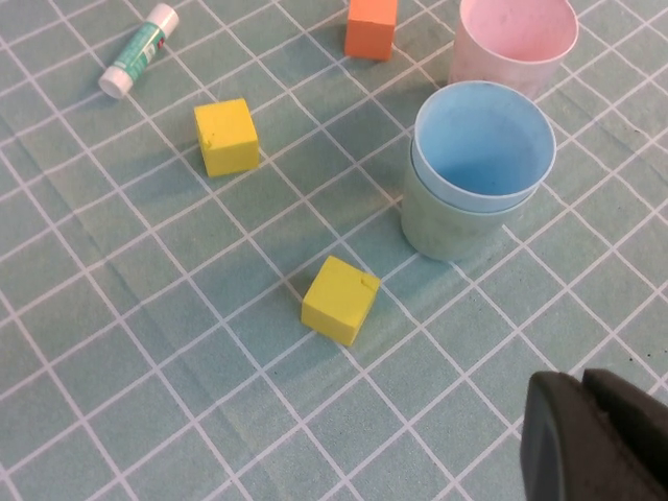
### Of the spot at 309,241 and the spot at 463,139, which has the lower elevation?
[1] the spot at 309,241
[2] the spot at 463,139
[1]

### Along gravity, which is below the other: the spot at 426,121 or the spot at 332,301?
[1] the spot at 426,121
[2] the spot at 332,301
[2]

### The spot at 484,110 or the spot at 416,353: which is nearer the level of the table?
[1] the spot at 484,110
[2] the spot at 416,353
[2]

